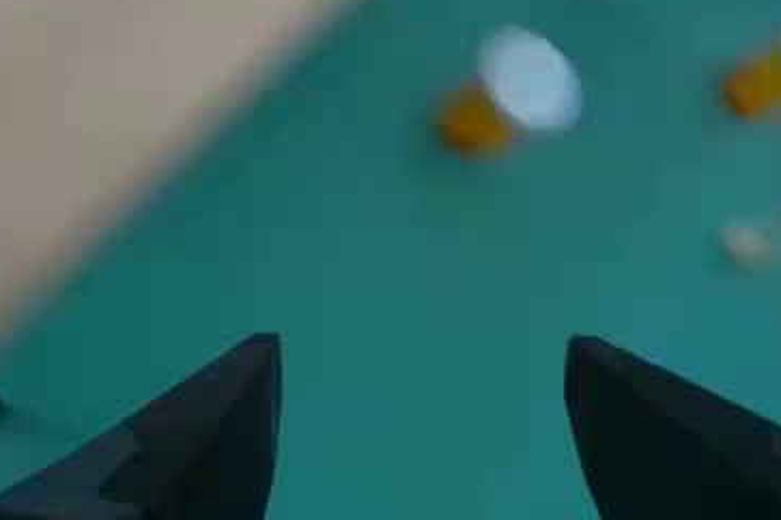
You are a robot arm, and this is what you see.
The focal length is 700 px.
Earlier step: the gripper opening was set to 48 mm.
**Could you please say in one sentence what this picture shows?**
It is a blurry view from a gripper's camera, with two dark fingers at the bottom and a few small objects on a teal surface.

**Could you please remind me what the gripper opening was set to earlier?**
The gripper opening was set to 48 mm.

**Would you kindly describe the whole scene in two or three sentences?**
A plain teal surface fills most of the view, with a beige area across the upper left corner. Near the top is an orange object with a white round top, and another orange object and a pale one sit at the right edge. Two dark gripper fingers reach in from the bottom corners, and the background is out of focus.

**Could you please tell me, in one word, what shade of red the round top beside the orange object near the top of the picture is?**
White

**Does the end effector need a leftward or rightward shift to align with the bottle at (515, 89)?**
right

**gripper pushed 20 inches where it points... still short of the bottle at (515, 89)?**
nope

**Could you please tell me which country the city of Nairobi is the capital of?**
Nairobi is the capital of Kenya.

